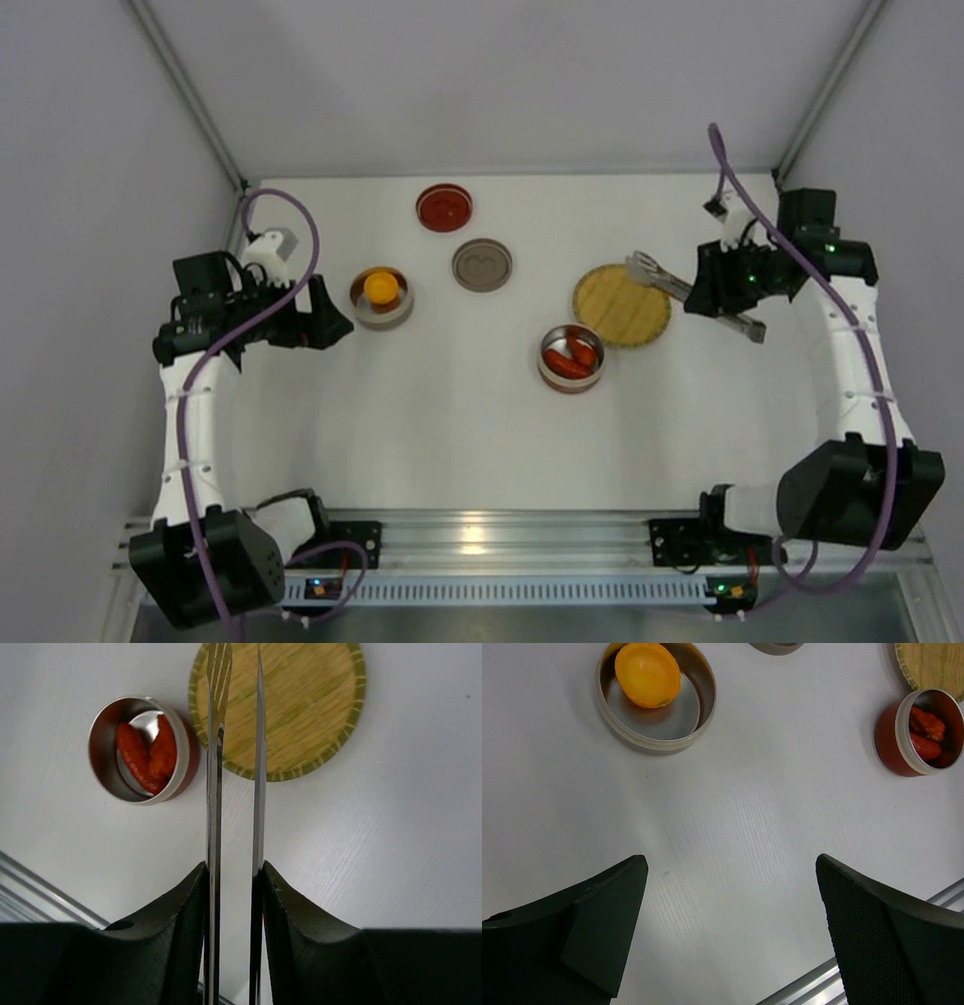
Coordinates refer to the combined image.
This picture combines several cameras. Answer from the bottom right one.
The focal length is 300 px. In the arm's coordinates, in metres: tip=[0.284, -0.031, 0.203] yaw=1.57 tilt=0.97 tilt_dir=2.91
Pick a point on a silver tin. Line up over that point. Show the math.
Silver tin: pixel (701, 696)
Going straight down, the gripper lands at: (677, 851)
Offset right in the image ≈ 0.022 m
Offset up in the image ≈ 0.173 m
Image right, in the arm's axes = (cos(yaw), sin(yaw)) = (cos(1.57), sin(1.57)) = (0.001, 1.000)
Image up, in the arm's axes = (-sin(yaw), cos(yaw)) = (-1.000, 0.001)
Move = offset right * image right + offset up * image up = 0.022 * (0.001, 1.000) + 0.173 * (-1.000, 0.001) = (-0.173, 0.022) m
Goal = tip + move = (0.284, -0.031) + (-0.173, 0.022) = (0.111, -0.009) m
Length of the move = sqrt((-0.173)^2 + 0.022^2) = 0.174 m
Lined up before the move (within 0.02 m)? 0.174 >= 0.02, so no
